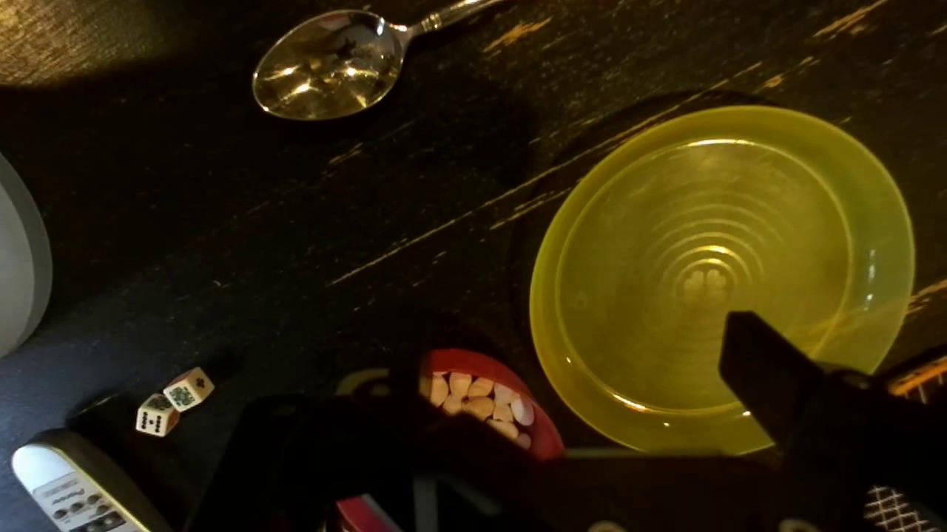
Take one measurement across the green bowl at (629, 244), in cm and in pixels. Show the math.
Actual span ≈ 18.7 cm
Edges: (558, 394), (878, 161)
Span in pixels = √((878 − 558)² + (394 − 161)²) = 396 px
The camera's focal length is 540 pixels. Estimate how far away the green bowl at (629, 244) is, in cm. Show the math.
Depth = focal length × actual span / span in pixels = 540 × 18.7 / 396 = 25.5 cm
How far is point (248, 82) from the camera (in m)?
0.256
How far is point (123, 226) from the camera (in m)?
0.280
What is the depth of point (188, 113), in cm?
26.1
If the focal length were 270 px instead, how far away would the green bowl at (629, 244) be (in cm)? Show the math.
Depth = focal length × actual span / span in pixels = 270 × 18.7 / 396 = 12.8 cm
